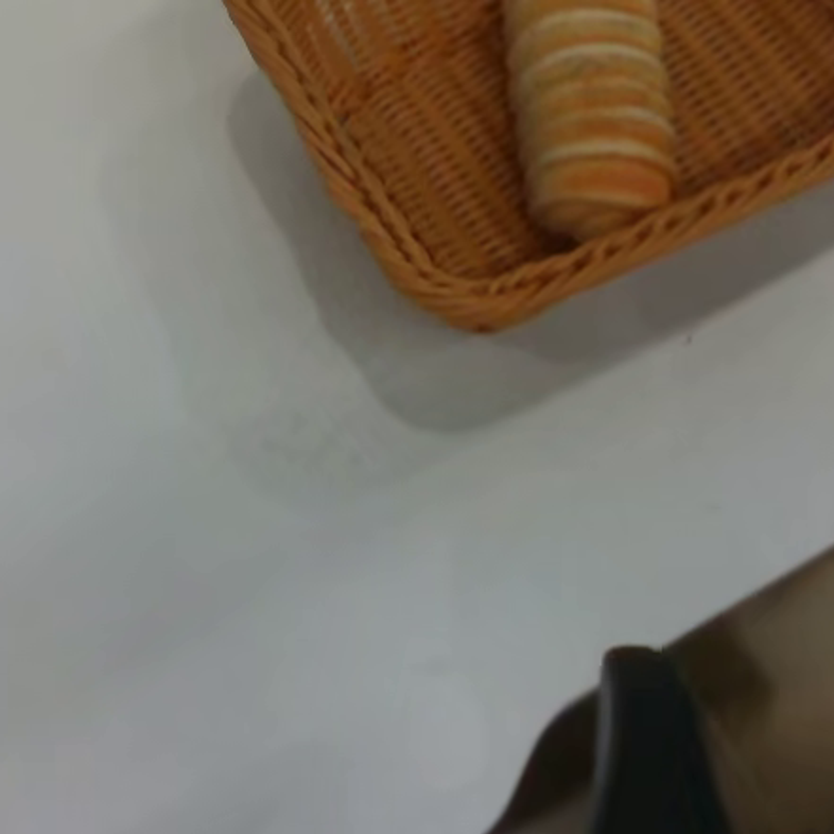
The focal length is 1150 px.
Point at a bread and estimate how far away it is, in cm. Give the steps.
Position in the image: (587, 114)
Opposite edges: (514, 123), (673, 113)
Apparent span = √((673 - 514)² + (123 - 113)²) = 159 px
Actual span ≈ 6.3 cm
Depth = focal length · actual span / apparent span = 1150 · 6.3 / 159 = 45.6 cm
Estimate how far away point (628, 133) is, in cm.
45.4
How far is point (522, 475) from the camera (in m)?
0.458
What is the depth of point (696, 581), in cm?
44.4
